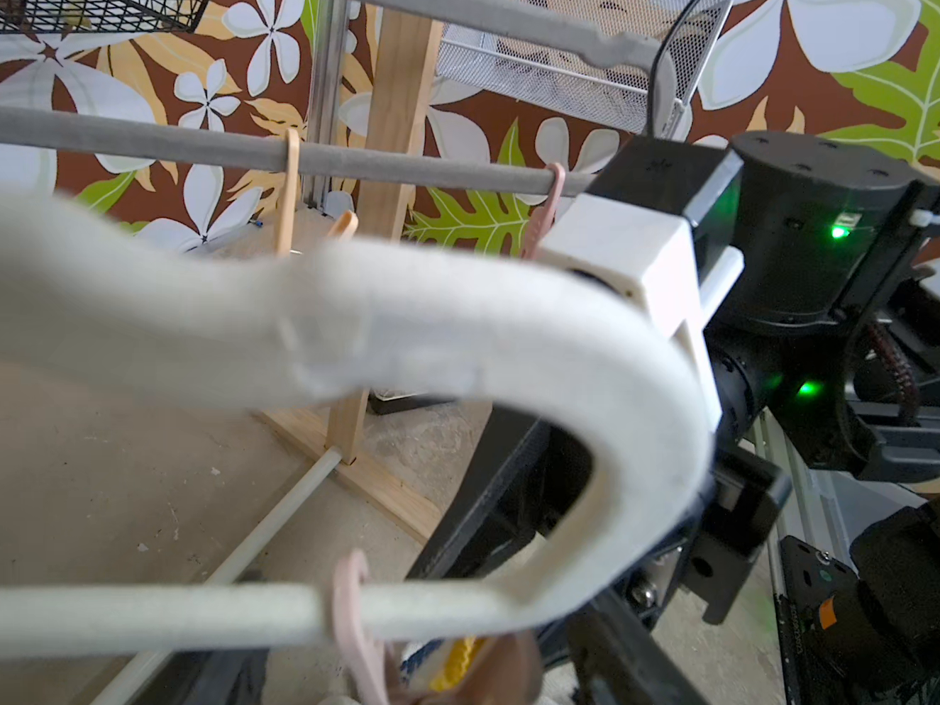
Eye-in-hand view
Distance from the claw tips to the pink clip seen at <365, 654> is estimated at 27 millimetres.
